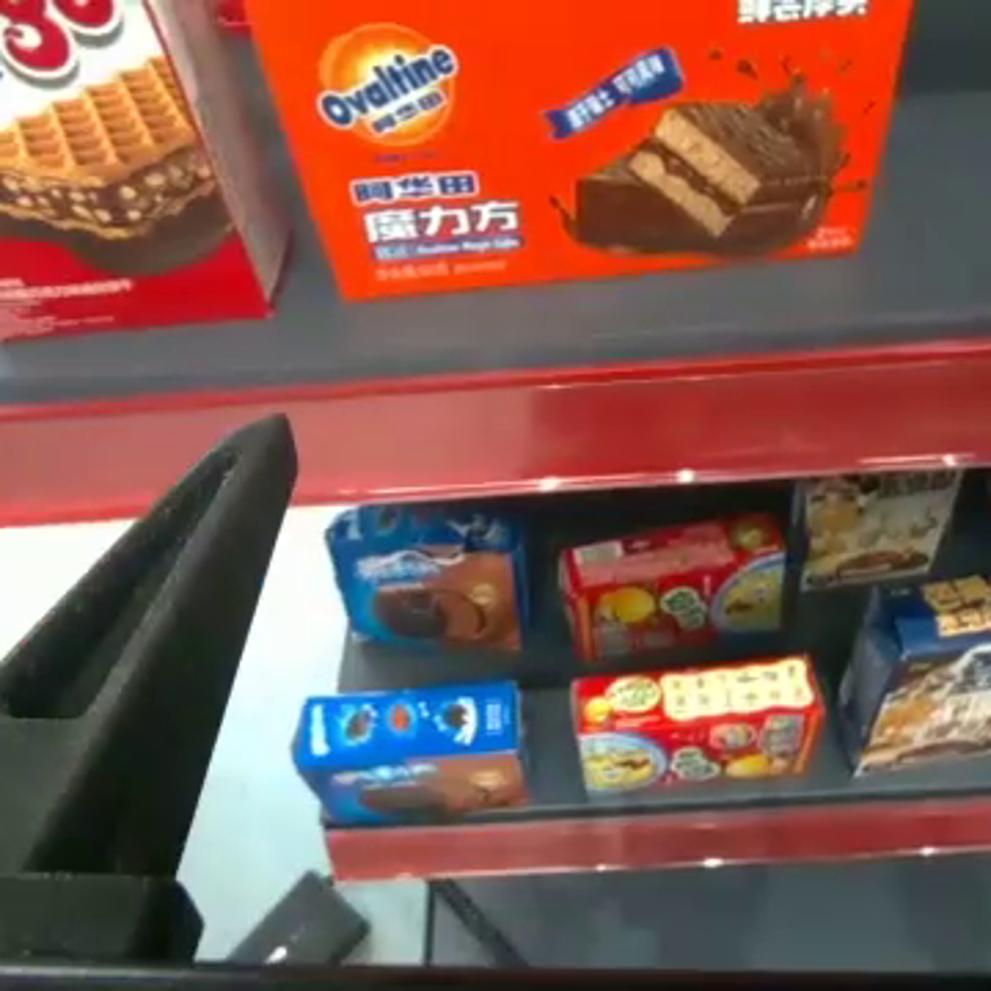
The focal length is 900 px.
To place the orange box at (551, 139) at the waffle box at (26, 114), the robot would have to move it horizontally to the left in the image.
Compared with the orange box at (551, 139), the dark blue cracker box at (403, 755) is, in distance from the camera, farther.
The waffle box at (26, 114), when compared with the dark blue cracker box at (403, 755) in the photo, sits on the left.
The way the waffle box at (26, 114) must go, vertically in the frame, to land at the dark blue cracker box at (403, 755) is down.
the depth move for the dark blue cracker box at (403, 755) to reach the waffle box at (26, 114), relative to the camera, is closer
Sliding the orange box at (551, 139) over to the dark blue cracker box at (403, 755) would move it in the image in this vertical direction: down.
